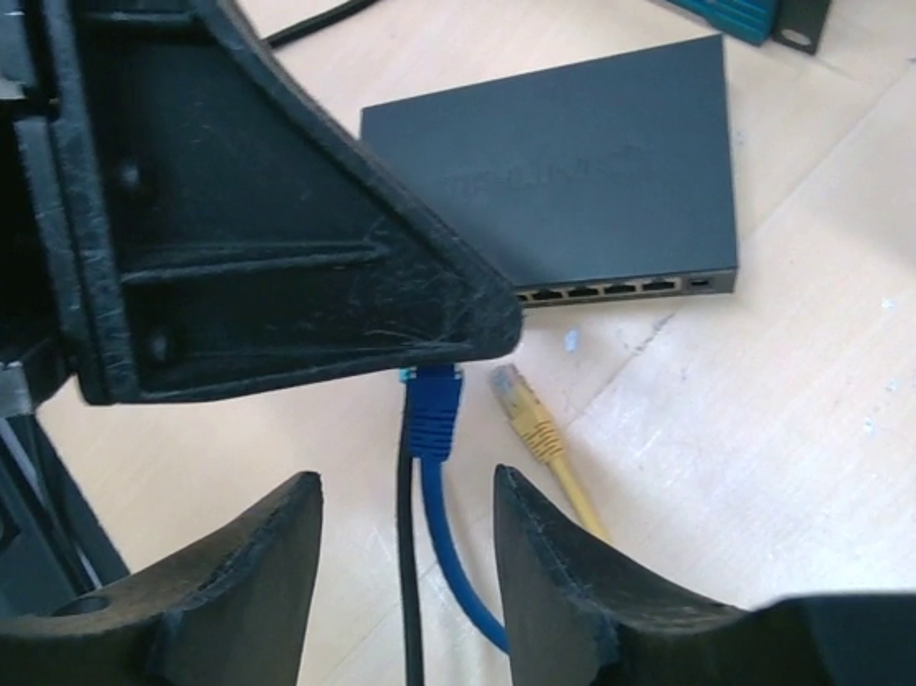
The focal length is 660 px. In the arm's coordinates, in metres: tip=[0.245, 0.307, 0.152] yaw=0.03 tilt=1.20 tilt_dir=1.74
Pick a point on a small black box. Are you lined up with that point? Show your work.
Small black box: at (581, 173)
Where the gripper would land if it went straight down: (432, 495)
Gap right in the picture: about 0.038 m
Gap up in the picture: about 0.137 m
Picture right, in the arm's axes = (cos(yaw), sin(yaw)) = (cos(0.03), sin(0.03)) = (1.000, 0.030)
Picture up, in the arm's axes = (-sin(yaw), cos(yaw)) = (-0.030, 1.000)
Move = gap right * picture right + gap up * picture up = 0.038 * (1.000, 0.030) + 0.137 * (-0.030, 1.000) = (0.034, 0.138) m
Target = tip + move = (0.245, 0.307) + (0.034, 0.138) = (0.279, 0.445) m
Distance to move = sqrt(0.034^2 + 0.138^2) = 0.142 m
Lined up (within 0.02 m)? 0.142 >= 0.02, so no
